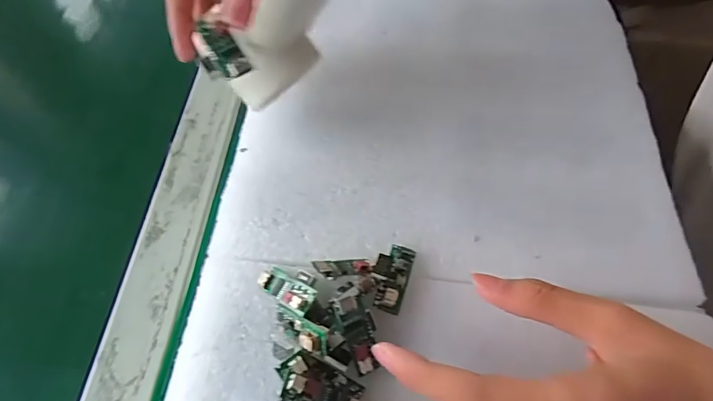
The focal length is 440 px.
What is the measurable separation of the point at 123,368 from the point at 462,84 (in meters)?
0.29

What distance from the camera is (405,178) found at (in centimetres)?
27.9

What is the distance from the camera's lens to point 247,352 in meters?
0.23

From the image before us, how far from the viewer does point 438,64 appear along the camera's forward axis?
1.123 feet

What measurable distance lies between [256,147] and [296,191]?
45 millimetres

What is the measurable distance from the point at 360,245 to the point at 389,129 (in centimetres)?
9.1

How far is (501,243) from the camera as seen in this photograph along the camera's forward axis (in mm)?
258

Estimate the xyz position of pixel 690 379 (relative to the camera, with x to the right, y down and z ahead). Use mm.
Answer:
(127, 68, 169)

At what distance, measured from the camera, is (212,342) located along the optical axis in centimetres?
22.7

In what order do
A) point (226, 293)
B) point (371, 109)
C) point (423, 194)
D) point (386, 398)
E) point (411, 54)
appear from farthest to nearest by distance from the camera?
point (411, 54)
point (371, 109)
point (423, 194)
point (226, 293)
point (386, 398)

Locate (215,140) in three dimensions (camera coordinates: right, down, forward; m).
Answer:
(-0.106, -0.045, 0.332)

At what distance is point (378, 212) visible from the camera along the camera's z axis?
0.867 feet

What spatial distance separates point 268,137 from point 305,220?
2.70 inches

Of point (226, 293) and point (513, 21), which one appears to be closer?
point (226, 293)

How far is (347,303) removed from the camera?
0.708ft

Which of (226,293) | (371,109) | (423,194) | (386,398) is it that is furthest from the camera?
(371,109)

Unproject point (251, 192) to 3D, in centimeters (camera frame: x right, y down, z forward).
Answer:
(-6.4, -0.5, 26.9)

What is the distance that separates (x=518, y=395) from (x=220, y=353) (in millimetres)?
142

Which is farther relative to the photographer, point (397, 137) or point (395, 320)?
point (397, 137)

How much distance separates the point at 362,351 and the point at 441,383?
0.05m

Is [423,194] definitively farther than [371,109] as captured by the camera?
No

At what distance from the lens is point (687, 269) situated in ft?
0.81

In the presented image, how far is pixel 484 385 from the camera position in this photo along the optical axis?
0.17m
